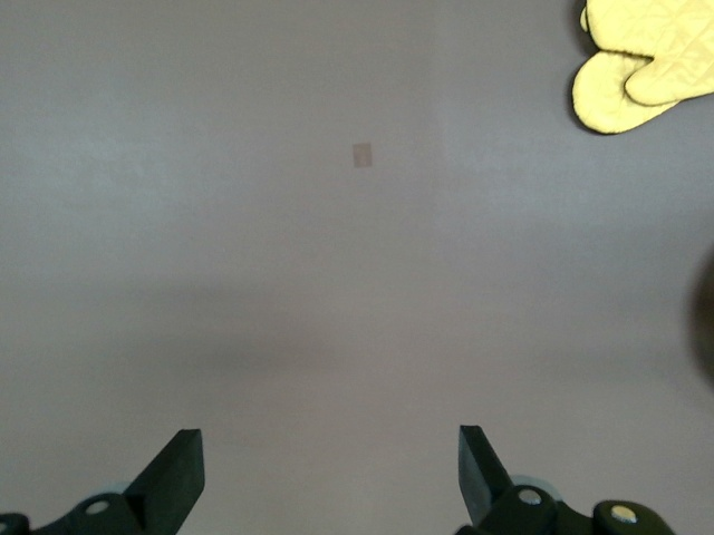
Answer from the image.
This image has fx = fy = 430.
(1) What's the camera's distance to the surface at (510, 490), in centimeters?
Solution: 10.5 cm
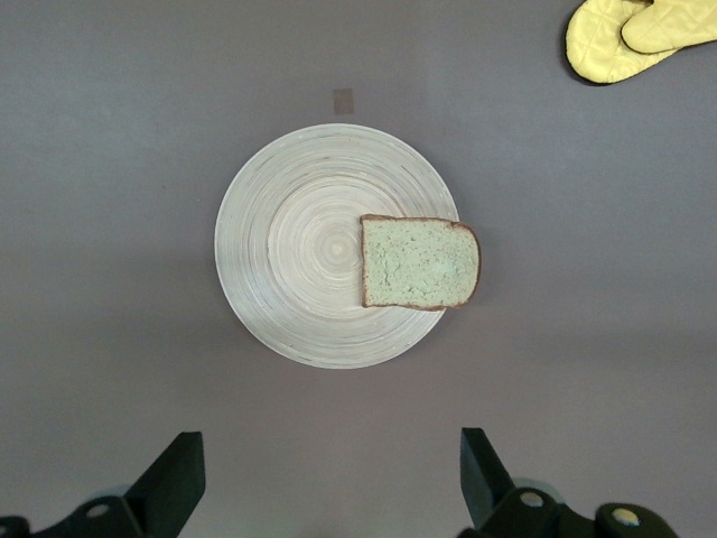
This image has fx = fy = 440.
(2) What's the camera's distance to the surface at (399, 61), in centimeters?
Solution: 51.9 cm
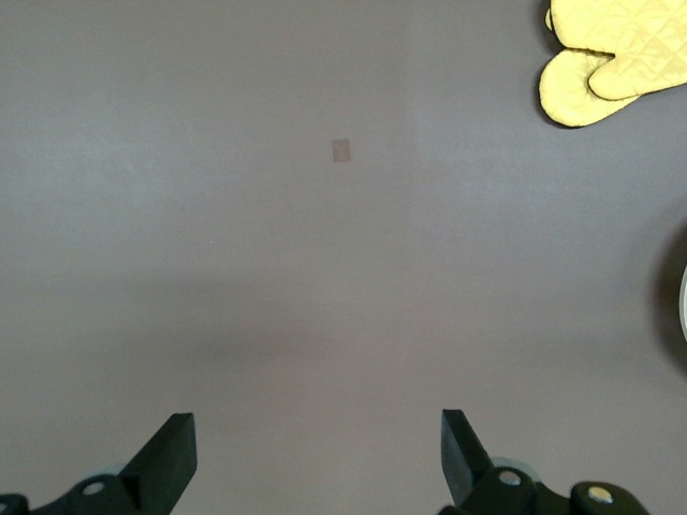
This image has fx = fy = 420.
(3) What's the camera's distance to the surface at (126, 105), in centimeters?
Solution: 56.6 cm
